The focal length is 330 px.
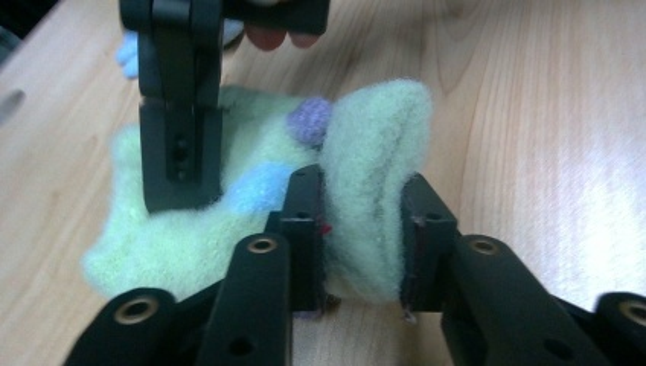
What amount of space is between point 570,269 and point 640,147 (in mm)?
47

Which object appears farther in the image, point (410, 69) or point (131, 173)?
point (410, 69)

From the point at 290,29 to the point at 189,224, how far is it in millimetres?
65

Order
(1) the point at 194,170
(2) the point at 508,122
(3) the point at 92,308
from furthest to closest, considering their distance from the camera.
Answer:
(3) the point at 92,308 > (2) the point at 508,122 > (1) the point at 194,170

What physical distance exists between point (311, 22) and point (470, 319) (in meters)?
0.089

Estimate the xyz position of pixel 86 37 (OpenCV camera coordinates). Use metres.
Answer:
(-0.232, -0.143, 0.320)

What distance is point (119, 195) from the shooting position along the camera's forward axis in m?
0.111

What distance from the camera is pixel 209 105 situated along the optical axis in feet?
0.318

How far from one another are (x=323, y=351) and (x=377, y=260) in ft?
0.150

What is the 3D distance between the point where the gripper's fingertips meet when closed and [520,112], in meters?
0.073

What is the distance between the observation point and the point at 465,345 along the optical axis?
0.064 metres

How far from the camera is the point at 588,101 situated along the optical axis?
0.381 feet

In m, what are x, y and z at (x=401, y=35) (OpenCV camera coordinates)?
(0.039, -0.074, 0.165)

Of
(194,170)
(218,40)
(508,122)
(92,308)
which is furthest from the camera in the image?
(92,308)

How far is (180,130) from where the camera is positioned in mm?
99

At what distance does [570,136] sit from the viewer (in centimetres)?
11.2

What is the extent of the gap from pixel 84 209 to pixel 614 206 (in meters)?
0.242

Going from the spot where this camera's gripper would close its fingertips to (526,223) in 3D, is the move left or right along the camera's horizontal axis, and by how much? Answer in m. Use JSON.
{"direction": "right", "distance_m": 0.055}

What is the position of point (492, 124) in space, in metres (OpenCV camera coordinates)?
(0.064, -0.022, 0.125)

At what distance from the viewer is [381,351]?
0.101 metres

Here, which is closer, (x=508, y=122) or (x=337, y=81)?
(x=508, y=122)

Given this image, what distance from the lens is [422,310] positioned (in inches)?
3.07

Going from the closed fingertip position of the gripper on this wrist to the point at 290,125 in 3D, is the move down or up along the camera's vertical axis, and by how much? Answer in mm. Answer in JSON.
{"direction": "up", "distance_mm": 26}

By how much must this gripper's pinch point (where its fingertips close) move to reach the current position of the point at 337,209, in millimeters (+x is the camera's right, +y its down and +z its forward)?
(-6, -1, -29)

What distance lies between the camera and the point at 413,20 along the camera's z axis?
6.58 inches

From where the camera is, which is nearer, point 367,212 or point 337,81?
point 367,212
